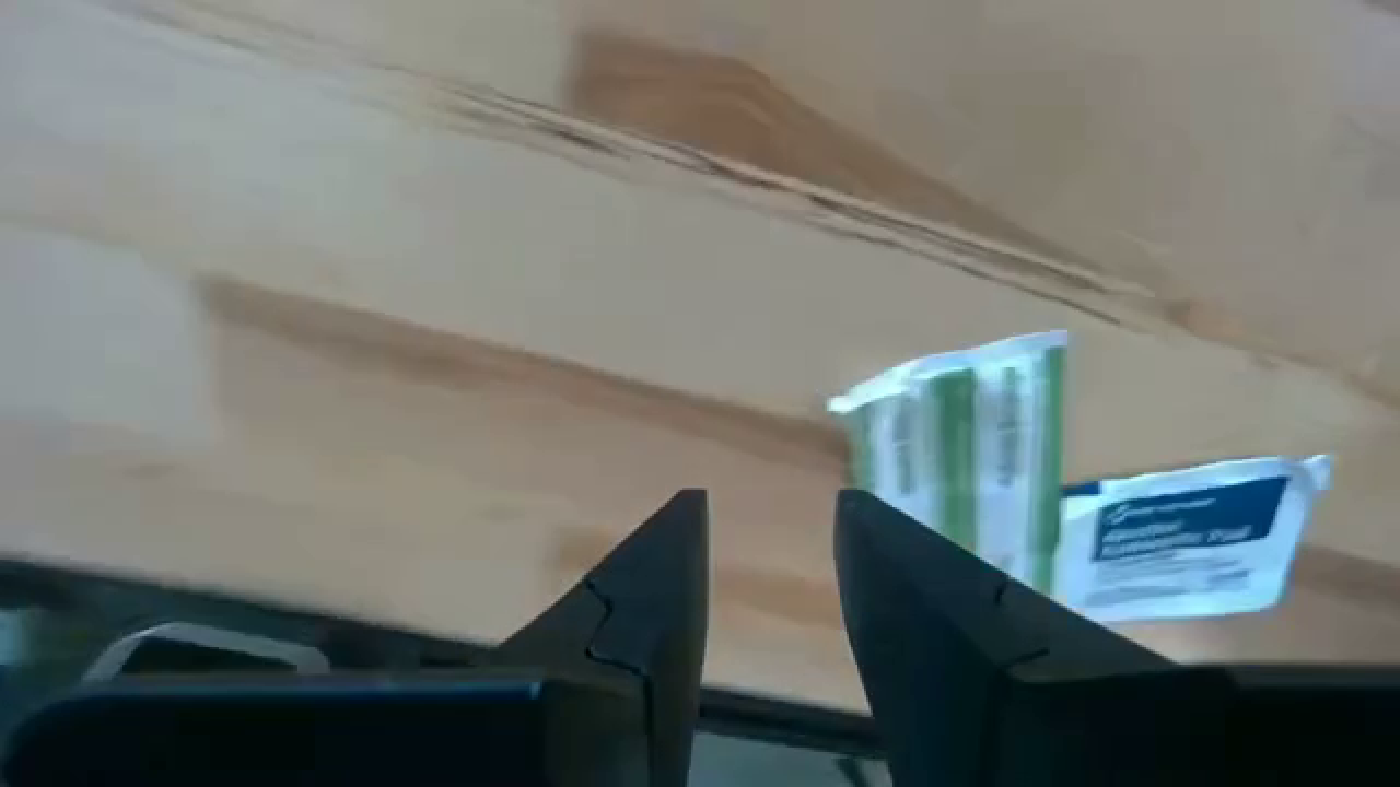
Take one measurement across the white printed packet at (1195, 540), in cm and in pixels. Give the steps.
Actual size ≈ 5.5 cm
Edge pixels: (1060, 552), (1302, 532)
Size in pixels = √((1302 − 1060)² + (552 − 532)²) = 243 px
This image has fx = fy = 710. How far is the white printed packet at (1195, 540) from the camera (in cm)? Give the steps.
Distance from the camera = focal length × actual size / size in pixels = 710 × 5.5 / 243 = 16.1 cm
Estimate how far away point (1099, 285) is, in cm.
12.2
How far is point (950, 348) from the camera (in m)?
0.13
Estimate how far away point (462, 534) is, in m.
0.16
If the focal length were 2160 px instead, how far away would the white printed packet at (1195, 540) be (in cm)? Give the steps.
Distance from the camera = focal length × actual size / size in pixels = 2160 × 5.5 / 243 = 48.9 cm
